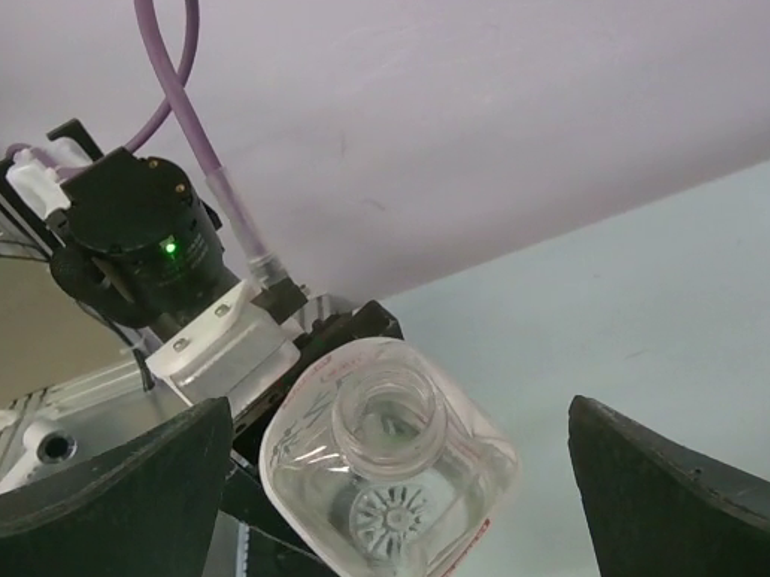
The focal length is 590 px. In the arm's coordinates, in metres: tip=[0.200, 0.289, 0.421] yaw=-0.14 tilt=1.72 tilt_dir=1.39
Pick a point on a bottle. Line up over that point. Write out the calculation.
Bottle: at (388, 471)
Spot straight below the gripper: (447, 509)
Gap right in the picture ≈ -0.013 m
Gap up in the picture ≈ 0.003 m
Picture right, in the arm's axes = (cos(yaw), sin(yaw)) = (cos(-0.14), sin(-0.14)) = (0.990, -0.140)
Picture up, in the arm's axes = (-sin(yaw), cos(yaw)) = (0.140, 0.990)
Move = gap right * picture right + gap up * picture up = -0.013 * (0.990, -0.140) + 0.003 * (0.140, 0.990) = (-0.012, 0.005) m
Target = tip + move = (0.200, 0.289) + (-0.012, 0.005) = (0.188, 0.294) m
Distance to move = sqrt((-0.012)^2 + 0.005^2) = 0.013 m
Lined up to begin with (within 0.02 m)? 0.013 < 0.02, so yes
